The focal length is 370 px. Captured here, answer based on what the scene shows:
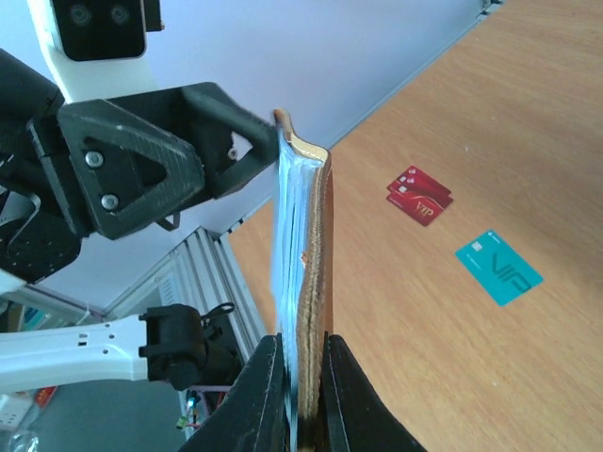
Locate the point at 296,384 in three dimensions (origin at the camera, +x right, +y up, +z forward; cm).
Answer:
(-0.1, -3.6, 8.2)

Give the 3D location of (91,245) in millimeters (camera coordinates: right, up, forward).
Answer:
(-392, -42, 696)

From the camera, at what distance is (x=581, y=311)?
35.9 centimetres

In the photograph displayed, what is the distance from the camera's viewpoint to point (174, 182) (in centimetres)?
14.8

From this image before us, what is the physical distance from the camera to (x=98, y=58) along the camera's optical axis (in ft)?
0.593

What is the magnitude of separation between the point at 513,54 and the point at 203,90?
0.580m

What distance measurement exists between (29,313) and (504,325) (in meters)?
0.961

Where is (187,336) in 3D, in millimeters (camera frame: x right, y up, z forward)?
(-132, -135, 439)

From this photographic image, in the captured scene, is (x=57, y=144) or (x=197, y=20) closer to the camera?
(x=57, y=144)

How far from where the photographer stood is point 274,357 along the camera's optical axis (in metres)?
0.079

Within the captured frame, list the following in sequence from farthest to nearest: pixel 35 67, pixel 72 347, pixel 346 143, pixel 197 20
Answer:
1. pixel 346 143
2. pixel 197 20
3. pixel 35 67
4. pixel 72 347

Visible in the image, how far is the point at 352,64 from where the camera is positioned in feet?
2.269

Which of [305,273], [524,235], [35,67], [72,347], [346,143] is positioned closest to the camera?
[305,273]

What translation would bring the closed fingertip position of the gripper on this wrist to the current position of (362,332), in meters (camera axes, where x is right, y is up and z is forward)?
(0.079, -0.104, 0.372)

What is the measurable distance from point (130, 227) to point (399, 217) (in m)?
0.416

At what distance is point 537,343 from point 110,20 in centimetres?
43.6

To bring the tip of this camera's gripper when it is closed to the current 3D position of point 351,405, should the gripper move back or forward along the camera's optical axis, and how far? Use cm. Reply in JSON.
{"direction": "back", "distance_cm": 3.5}

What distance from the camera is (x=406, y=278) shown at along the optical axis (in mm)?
473

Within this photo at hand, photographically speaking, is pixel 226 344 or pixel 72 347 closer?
pixel 72 347

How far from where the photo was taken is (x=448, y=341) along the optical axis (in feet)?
1.339

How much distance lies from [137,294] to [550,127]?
76.9 cm

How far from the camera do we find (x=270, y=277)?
59.5 centimetres

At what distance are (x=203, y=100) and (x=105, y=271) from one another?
66.7 centimetres

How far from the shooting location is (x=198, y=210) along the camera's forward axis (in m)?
0.747

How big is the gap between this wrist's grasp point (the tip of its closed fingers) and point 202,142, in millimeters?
144

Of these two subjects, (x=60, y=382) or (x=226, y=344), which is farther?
(x=226, y=344)

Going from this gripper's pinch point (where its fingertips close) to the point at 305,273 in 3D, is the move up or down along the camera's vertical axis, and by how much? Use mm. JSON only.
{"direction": "up", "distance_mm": 22}
